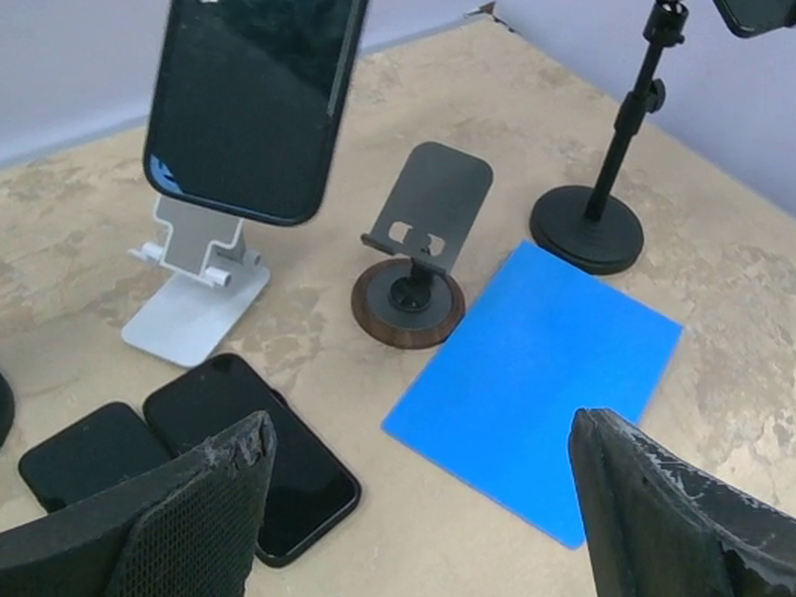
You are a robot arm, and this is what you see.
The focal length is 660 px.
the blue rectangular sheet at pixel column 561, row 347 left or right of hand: right
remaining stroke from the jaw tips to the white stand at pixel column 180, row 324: 23.7 cm
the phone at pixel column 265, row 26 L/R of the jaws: left
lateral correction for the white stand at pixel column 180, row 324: left
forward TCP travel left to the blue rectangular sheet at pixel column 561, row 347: 25.9 cm
